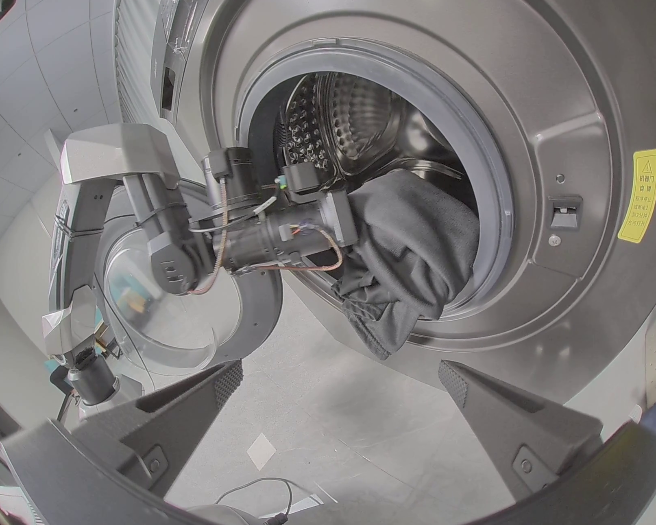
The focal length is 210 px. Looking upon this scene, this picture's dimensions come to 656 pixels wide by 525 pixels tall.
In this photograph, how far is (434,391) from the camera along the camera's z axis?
41.6 cm

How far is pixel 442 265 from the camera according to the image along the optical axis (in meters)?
0.15

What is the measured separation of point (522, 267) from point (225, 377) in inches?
7.83

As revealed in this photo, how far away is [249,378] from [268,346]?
0.483ft

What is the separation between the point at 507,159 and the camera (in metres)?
0.09

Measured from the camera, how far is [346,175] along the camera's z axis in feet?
1.80

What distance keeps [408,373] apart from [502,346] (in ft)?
1.07

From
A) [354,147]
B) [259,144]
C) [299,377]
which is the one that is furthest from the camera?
[299,377]

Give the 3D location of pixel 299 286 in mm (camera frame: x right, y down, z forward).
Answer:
(-66, 55, 480)

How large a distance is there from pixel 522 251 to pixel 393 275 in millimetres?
102

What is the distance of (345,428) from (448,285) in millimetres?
496

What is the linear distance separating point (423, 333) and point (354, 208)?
0.727 feet

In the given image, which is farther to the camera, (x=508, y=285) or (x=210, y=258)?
(x=210, y=258)

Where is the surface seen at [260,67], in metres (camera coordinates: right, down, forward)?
(-0.059, -0.166, 0.135)

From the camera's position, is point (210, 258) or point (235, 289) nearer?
point (210, 258)

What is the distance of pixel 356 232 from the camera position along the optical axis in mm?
184

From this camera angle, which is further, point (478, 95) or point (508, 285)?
point (508, 285)

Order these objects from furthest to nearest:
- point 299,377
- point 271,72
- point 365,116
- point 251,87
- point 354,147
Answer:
point 299,377
point 354,147
point 365,116
point 251,87
point 271,72

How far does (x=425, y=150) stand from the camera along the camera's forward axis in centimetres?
36.2

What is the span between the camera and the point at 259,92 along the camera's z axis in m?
0.15

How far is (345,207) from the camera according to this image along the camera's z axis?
0.18 metres

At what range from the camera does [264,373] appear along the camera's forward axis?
2.336 feet

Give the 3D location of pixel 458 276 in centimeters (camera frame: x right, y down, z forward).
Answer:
(10.9, 1.3, 15.8)
